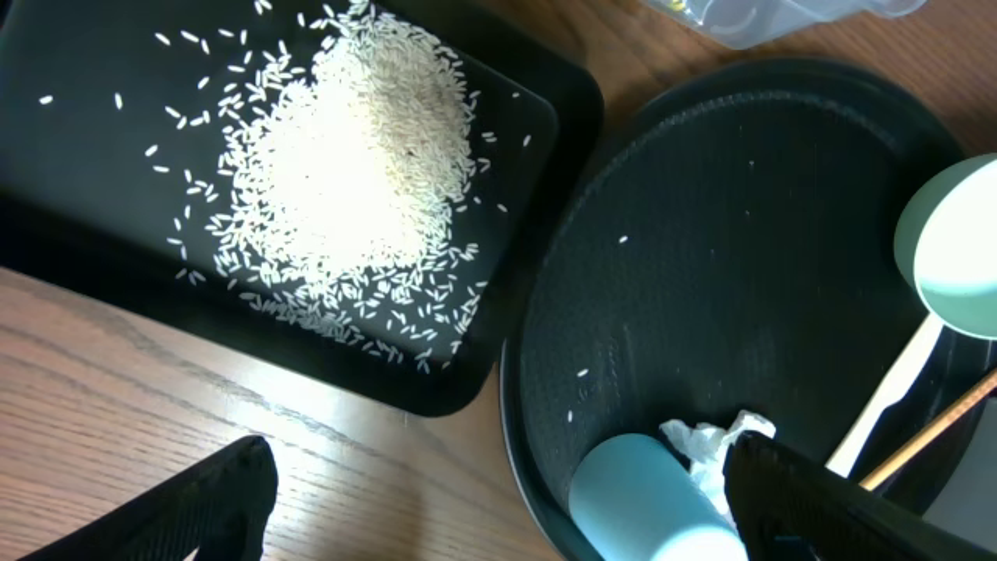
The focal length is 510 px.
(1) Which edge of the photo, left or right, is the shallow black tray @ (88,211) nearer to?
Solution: left
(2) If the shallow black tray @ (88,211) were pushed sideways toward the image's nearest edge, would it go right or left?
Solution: left
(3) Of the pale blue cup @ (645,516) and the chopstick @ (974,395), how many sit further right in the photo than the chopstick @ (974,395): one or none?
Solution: none
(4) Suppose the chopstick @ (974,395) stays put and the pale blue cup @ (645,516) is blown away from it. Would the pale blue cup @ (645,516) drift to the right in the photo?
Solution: no
